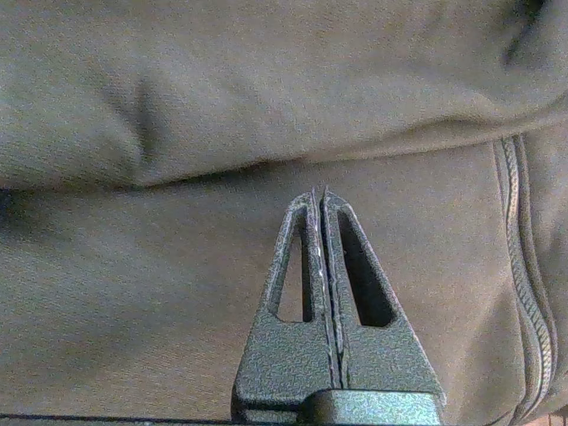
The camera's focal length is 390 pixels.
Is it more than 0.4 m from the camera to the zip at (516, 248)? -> Nope.
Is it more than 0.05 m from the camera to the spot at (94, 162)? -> Yep.
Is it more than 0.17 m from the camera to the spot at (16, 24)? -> Nope.
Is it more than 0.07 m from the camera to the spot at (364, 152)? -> Yep.
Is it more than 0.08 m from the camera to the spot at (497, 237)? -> Yep.
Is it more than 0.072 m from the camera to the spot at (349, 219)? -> Yep.
